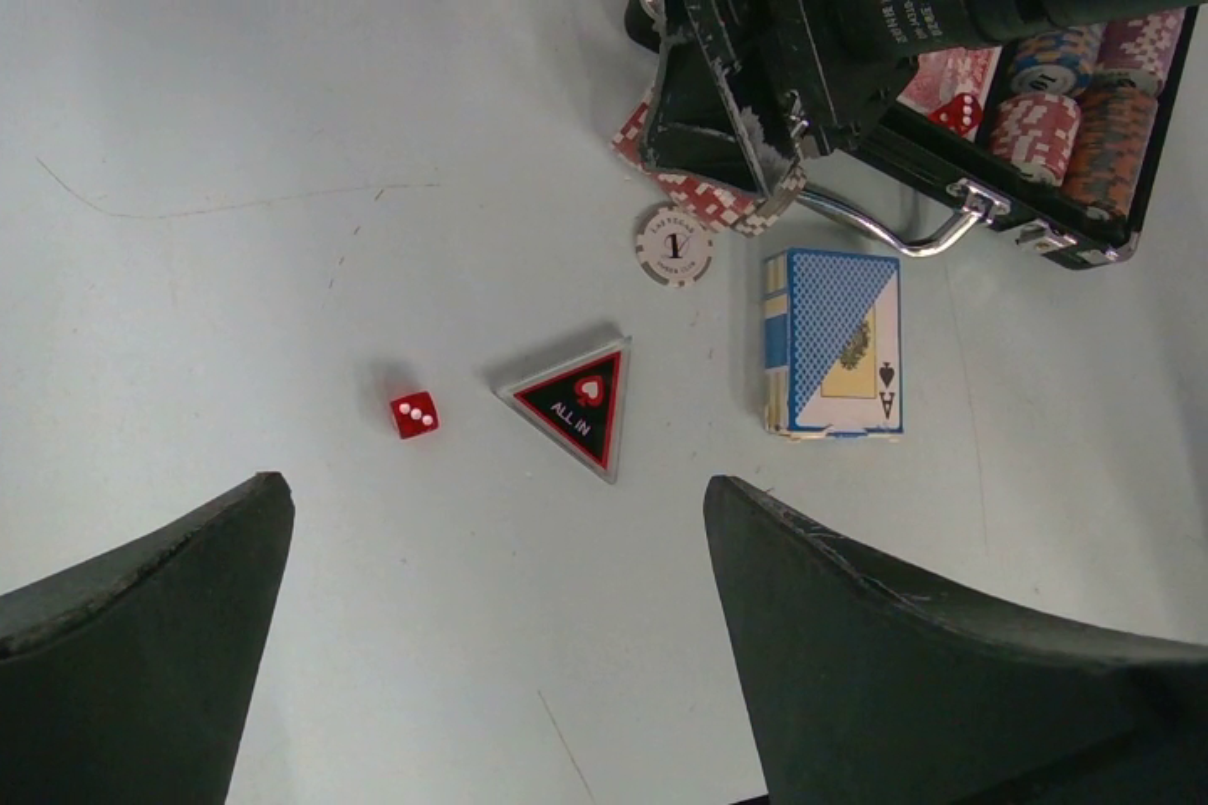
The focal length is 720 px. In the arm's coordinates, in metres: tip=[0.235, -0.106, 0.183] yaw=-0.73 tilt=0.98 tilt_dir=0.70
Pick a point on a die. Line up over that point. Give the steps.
Die: pixel (416, 415)
Going straight down, the gripper lands at: (411, 474)
Gap right in the image ≈ 0.000 m
Gap up in the image ≈ 0.025 m
Image right, in the arm's axes = (cos(yaw), sin(yaw)) = (cos(-0.73), sin(-0.73)) = (0.745, -0.667)
Image up, in the arm's axes = (-sin(yaw), cos(yaw)) = (0.667, 0.745)
Move = gap right · image right + gap up · image up = 0.000 · (0.745, -0.667) + 0.025 · (0.667, 0.745) = (0.017, 0.019) m
New position = tip + move = (0.235, -0.106) + (0.017, 0.019) = (0.252, -0.087) m
Distance to move = √(0.017² + 0.019²) = 0.025 m
Lined up to begin with (within 0.02 m)? 0.025 ≥ 0.02, so no
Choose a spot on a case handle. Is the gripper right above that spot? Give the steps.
Case handle: pixel (985, 205)
Going straight down, the gripper lands at: (411, 474)
Gap right in the image ≈ 0.284 m
Gap up in the image ≈ 0.135 m
Image right, in the arm's axes = (cos(yaw), sin(yaw)) = (cos(-0.73), sin(-0.73)) = (0.745, -0.667)
Image up, in the arm's axes = (-sin(yaw), cos(yaw)) = (0.667, 0.745)
Move = gap right · image right + gap up · image up = 0.284 · (0.745, -0.667) + 0.135 · (0.667, 0.745) = (0.302, -0.089) m
New position = tip + move = (0.235, -0.106) + (0.302, -0.089) = (0.537, -0.195) m
Distance to move = √(0.302² + (-0.089)²) = 0.315 m
Lined up (within 0.02 m)? 0.315 ≥ 0.02, so no
